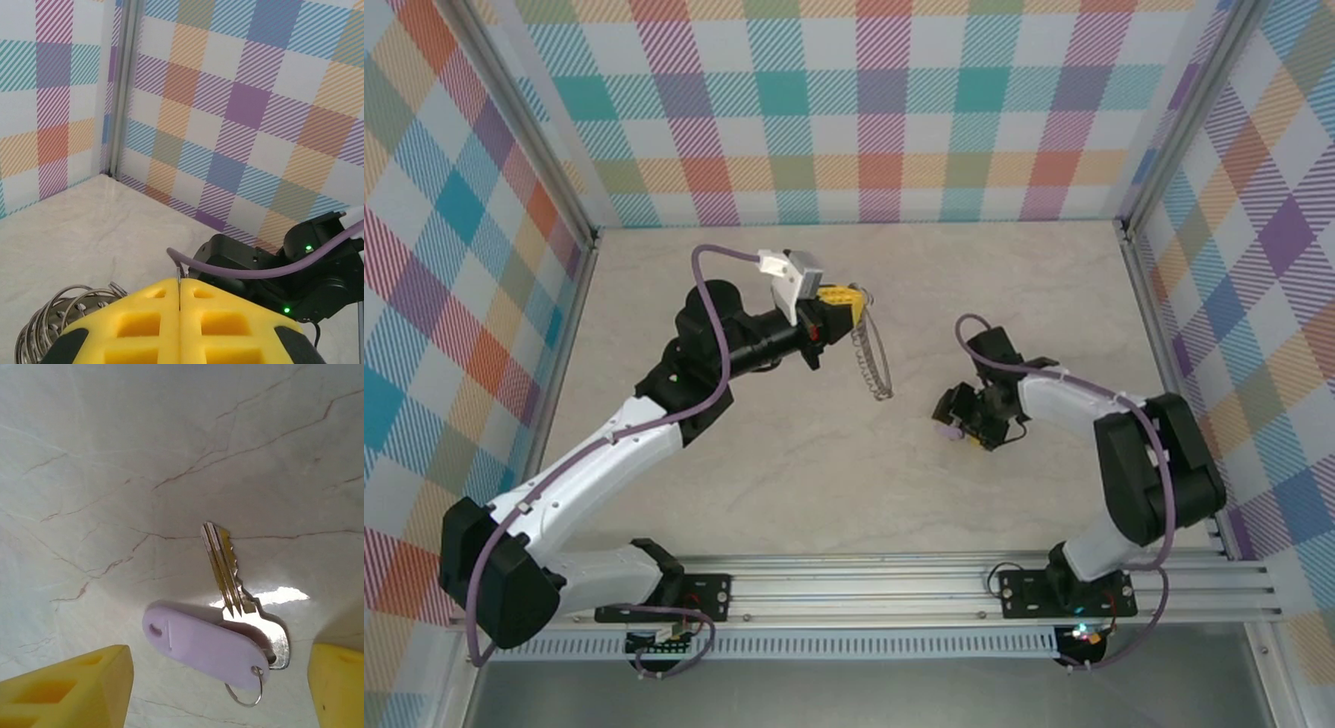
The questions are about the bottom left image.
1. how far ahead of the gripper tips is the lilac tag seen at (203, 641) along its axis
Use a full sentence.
The along-axis distance from the fingertips to the lilac tag seen at (203, 641) works out to 0.01 metres.
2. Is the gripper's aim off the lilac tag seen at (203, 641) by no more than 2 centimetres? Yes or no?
yes
